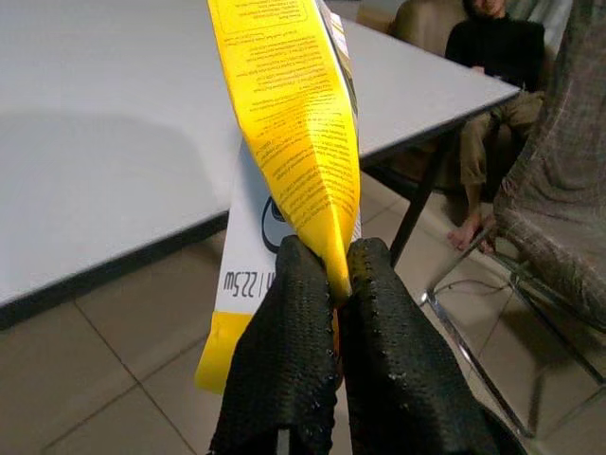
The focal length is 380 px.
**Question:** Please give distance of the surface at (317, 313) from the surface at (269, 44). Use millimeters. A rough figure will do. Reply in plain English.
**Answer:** Roughly 93 millimetres.

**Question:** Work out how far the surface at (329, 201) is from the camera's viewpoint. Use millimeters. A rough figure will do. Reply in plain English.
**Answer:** Roughly 95 millimetres from the viewpoint.

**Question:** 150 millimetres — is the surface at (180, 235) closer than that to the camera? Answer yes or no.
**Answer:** No

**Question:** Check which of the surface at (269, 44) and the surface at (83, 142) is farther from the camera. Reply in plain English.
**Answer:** The surface at (83, 142), I'd say.

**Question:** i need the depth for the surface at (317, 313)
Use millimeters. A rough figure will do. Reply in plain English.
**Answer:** Maybe 67 millimetres.

